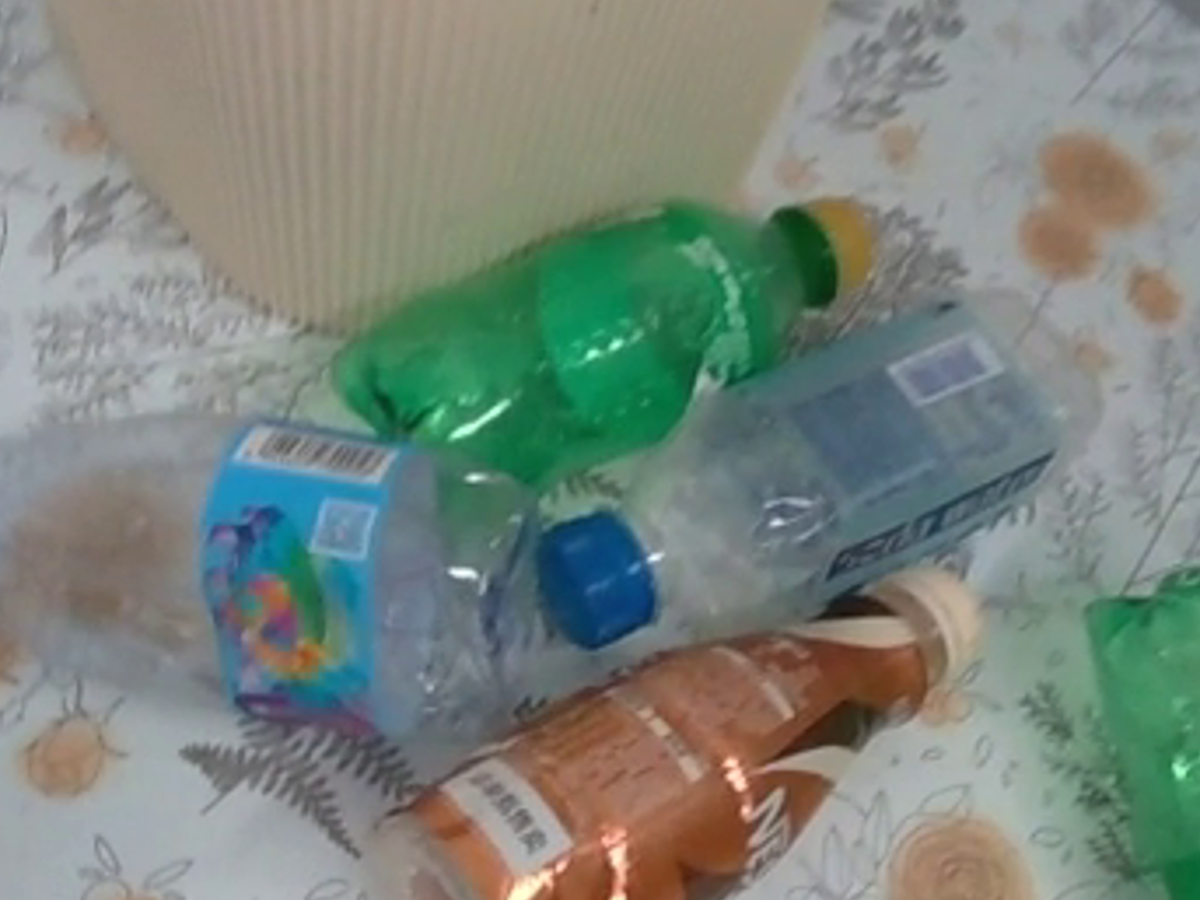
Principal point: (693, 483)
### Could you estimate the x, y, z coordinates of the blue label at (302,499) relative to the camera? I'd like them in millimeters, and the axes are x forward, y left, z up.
(286, 82, -3)

